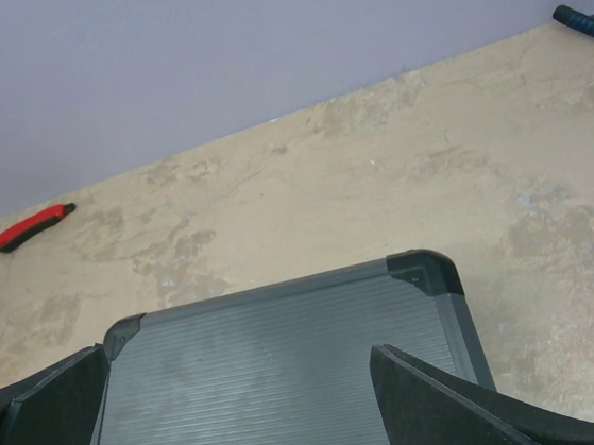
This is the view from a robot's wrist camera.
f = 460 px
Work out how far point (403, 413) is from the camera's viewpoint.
Somewhere near 4.7 inches.
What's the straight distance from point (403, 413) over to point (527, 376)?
They're about 13.1 inches apart.
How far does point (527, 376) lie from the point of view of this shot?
Point (527, 376) sits about 15.6 inches away.
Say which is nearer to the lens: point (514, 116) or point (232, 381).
The closer one is point (232, 381).
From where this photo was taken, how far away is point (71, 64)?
It's 23.5 inches away.
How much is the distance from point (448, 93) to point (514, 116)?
Approximately 3.5 inches.
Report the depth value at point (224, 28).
It's about 23.1 inches away.
